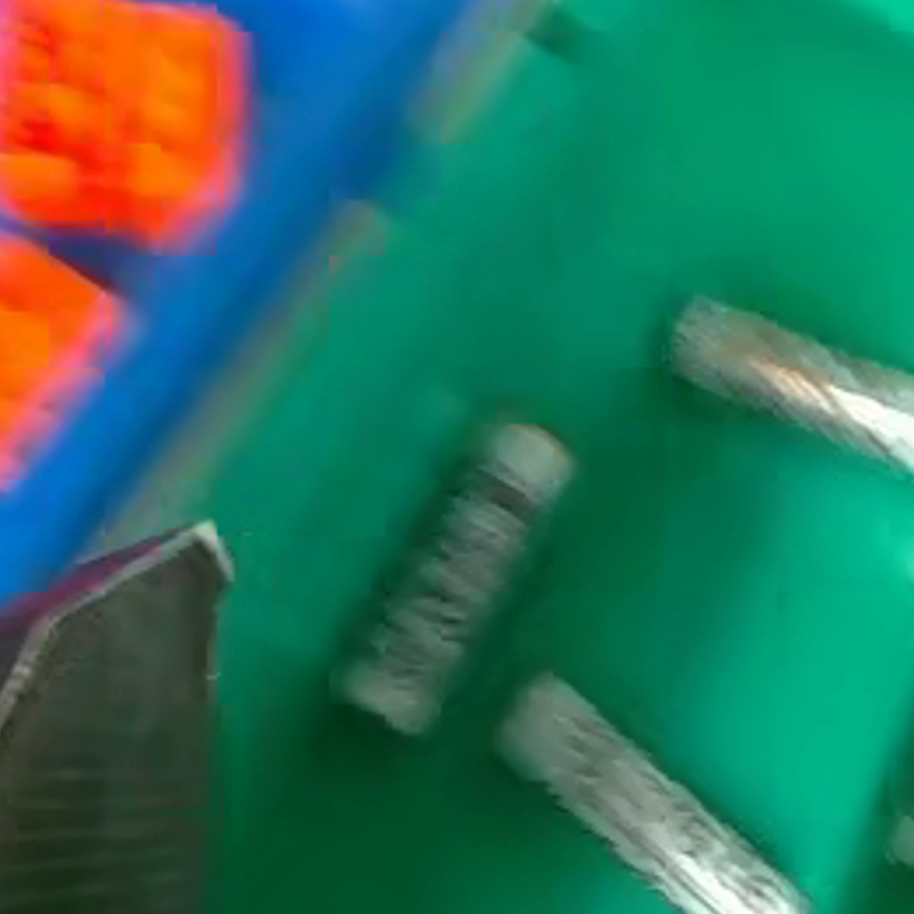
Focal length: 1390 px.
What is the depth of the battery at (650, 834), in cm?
20.5
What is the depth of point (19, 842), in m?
0.070
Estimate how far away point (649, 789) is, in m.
0.204
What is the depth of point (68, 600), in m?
0.083
